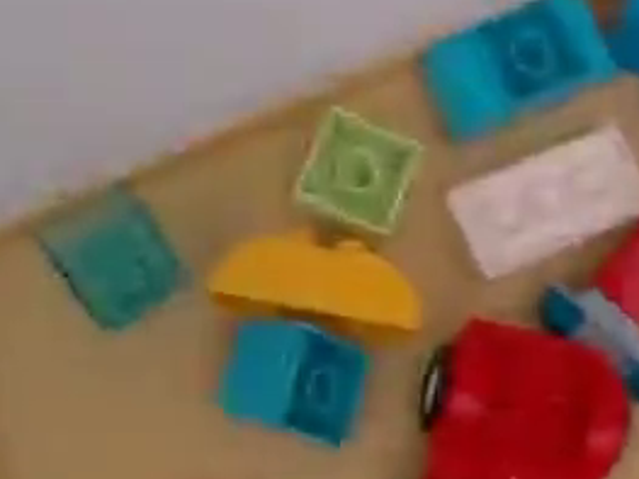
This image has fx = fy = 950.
[request] Work out how far the yellow block at [317, 288] is from the camera's viewpoint. Measure in centimetres.
[reply] Roughly 28.6 cm.
[request] Whats the length of the yellow block at [317, 288]
Measure in centimetres.
[reply] Roughly 6.2 cm.
[request] I'm curious how wide the yellow block at [317, 288] is. Measure in centimetres.
[reply] Roughly 2.3 cm.
